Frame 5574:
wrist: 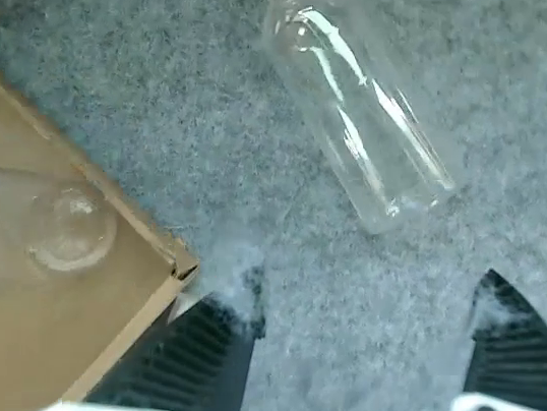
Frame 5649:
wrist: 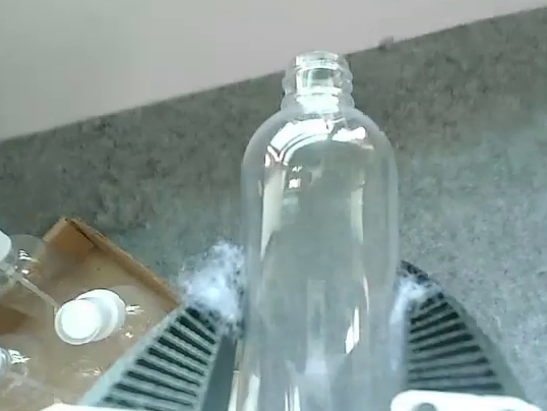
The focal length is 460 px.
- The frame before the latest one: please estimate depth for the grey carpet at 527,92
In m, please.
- 0.195 m.
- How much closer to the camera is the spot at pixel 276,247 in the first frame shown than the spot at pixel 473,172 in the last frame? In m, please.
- 0.160 m.
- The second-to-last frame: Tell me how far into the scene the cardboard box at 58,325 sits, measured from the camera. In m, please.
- 0.197 m.
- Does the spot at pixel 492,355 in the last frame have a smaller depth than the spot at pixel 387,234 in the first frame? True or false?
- True.
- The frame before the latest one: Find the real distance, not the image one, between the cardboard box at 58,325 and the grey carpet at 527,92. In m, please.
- 0.223 m.
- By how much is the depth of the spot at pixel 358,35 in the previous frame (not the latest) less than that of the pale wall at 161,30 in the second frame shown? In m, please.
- 0.129 m.
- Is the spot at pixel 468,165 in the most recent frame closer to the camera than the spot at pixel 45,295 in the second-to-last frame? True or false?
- False.
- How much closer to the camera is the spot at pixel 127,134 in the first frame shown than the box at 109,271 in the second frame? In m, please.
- 0.143 m.
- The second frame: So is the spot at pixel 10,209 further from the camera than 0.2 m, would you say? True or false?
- True.
